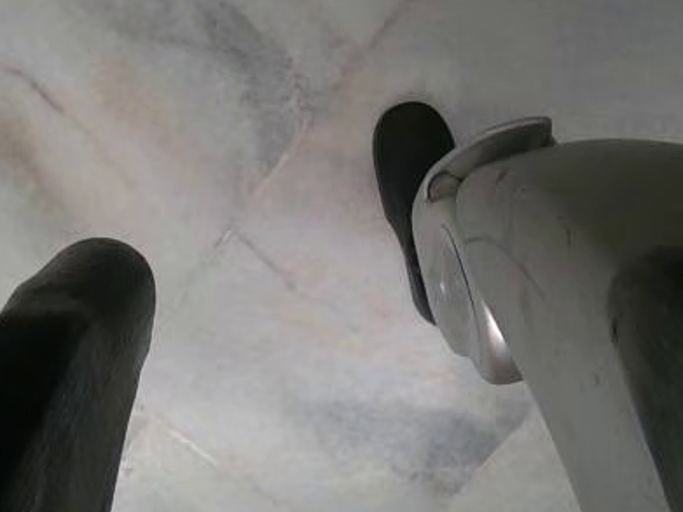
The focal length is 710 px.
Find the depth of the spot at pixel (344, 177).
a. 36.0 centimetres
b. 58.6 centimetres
b
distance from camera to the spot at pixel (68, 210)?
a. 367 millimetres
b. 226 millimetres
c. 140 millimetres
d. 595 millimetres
d
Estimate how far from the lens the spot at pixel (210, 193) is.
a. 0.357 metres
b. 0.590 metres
b
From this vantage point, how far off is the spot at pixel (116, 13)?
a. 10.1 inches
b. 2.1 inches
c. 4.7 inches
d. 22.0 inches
d
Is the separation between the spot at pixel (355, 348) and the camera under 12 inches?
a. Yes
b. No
b
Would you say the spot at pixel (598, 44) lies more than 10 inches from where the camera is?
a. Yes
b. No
a
